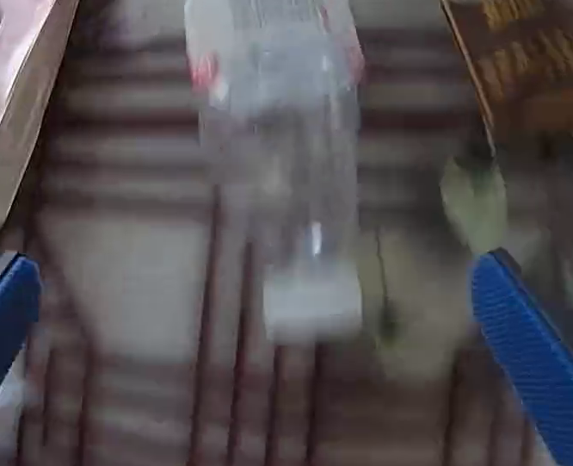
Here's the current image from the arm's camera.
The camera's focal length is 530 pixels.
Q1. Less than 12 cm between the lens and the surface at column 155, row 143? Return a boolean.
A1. false

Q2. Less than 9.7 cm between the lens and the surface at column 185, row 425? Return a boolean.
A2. false

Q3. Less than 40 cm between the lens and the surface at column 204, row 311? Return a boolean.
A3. true

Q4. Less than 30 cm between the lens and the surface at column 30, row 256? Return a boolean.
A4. true

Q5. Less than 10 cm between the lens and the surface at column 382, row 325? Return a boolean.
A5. false

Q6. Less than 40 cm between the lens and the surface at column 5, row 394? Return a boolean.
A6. true

